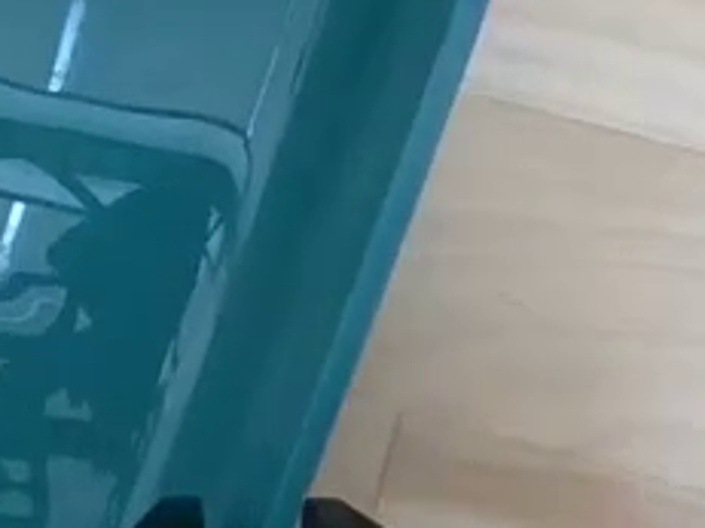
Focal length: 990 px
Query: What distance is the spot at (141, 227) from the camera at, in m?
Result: about 0.143 meters
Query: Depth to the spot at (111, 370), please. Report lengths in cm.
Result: about 14.2 centimeters
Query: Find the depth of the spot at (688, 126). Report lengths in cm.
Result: about 15.6 centimeters
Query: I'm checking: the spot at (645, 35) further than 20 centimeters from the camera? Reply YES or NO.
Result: NO
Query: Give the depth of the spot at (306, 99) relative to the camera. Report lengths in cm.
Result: about 14.2 centimeters
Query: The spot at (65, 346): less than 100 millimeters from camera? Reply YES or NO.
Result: NO
